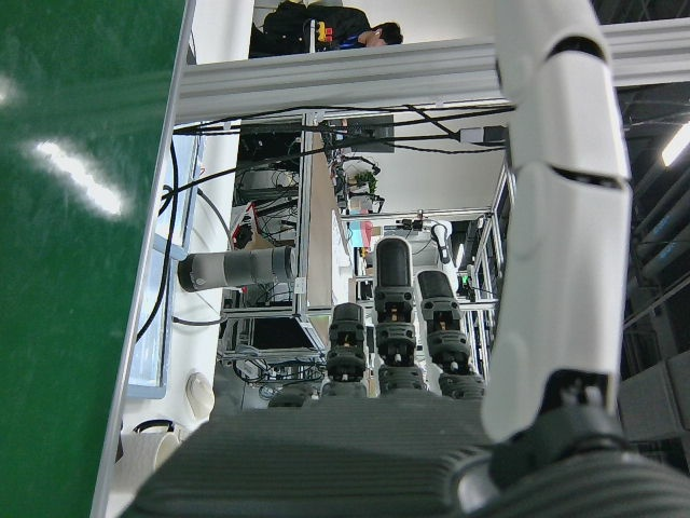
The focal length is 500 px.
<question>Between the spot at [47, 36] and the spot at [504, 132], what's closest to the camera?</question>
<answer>The spot at [47, 36] is nearer the lens.</answer>
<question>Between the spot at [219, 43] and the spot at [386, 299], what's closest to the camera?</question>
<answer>The spot at [386, 299] is nearer the lens.</answer>
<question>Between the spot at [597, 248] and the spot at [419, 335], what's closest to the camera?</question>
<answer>The spot at [597, 248] is nearer the lens.</answer>
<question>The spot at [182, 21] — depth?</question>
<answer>Somewhere near 0.401 metres.</answer>
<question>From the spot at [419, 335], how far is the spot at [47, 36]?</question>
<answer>I'd say 0.240 metres.</answer>
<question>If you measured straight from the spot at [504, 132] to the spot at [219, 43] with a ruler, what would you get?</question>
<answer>Roughly 0.957 metres in a straight line.</answer>
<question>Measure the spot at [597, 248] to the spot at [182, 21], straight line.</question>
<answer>My estimate is 0.407 metres.</answer>
